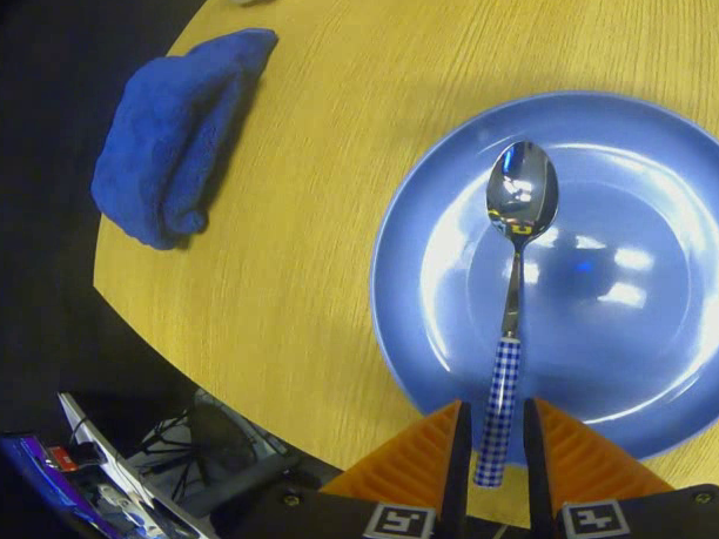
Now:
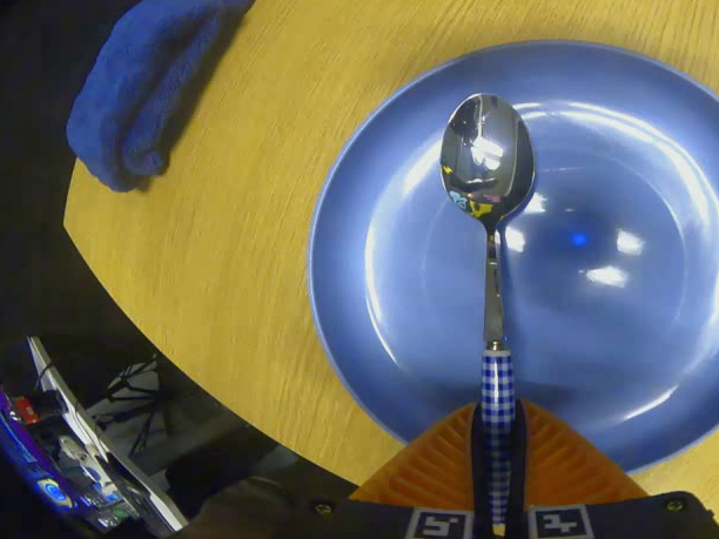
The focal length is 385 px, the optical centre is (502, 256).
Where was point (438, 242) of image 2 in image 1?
[477, 270]
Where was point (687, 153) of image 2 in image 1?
[675, 173]
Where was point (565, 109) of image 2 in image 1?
[569, 150]
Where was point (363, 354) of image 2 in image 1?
[423, 372]
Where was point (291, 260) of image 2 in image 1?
[344, 298]
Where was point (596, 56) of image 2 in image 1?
[586, 101]
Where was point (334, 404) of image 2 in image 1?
[395, 424]
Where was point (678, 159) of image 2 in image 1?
[668, 180]
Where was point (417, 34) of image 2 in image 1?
[429, 91]
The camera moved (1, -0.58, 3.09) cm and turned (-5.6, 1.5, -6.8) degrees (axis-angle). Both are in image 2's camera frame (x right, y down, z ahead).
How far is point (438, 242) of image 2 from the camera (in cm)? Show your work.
In image 1: (477, 270)
Lens distortion: small
With the camera's turn undone = (477, 270) rotated by (5.6, -1.5, 6.8) degrees = (468, 229)
Disparity in x = 468 - 438 = 30 px
Pixels from centre = 468 - 502 = -34 px
Depth = (focal length × move right - pixels from centre × move ahead) / disparity = (385 × 1 - (-34) × 3.09) / 30 = (385 - (-105.06)) / 30 = 490.06 / 30 = 16.3 cm
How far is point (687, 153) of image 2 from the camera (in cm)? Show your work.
In image 1: (675, 173)
Lens distortion: too large to triangulate
Depth ≈ 14.9 cm
